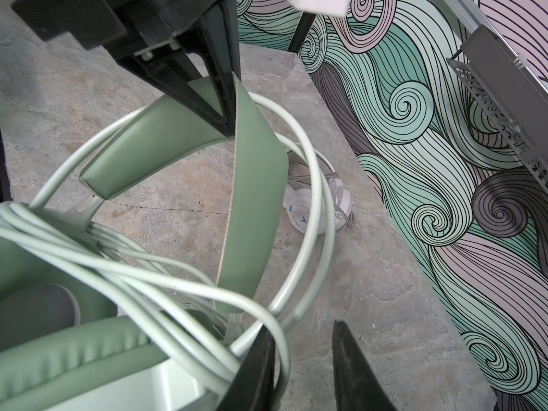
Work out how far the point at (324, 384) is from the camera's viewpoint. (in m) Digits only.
0.387
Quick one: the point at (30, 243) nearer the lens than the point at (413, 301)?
Yes.
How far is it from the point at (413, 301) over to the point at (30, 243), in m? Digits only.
0.655
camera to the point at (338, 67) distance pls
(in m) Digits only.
0.719
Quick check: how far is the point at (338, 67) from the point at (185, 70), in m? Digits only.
0.700
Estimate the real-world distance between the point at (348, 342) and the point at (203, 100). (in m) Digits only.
0.168
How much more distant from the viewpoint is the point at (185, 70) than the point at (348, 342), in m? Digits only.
0.090
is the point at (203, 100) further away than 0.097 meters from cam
Yes.
